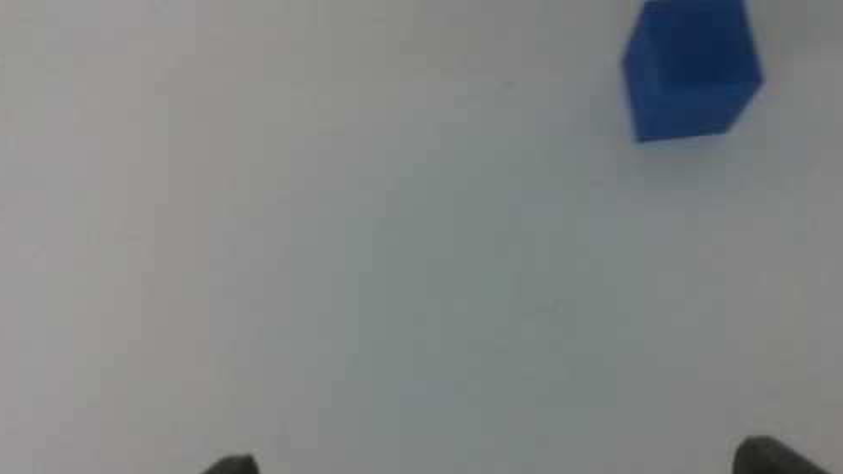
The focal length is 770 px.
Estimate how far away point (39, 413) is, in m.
0.369
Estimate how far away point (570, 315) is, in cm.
39.2
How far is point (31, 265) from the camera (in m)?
0.388
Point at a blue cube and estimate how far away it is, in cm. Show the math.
Position in the image: (694, 79)
Edges: (625, 74), (755, 59)
Size in the image = sqrt((755 - 625)^2 + (74 - 59)^2) = 131 px
Actual size: about 6.6 cm
Depth = focal length * actual size / size in the image = 770 * 6.6 / 131 = 38.8 cm
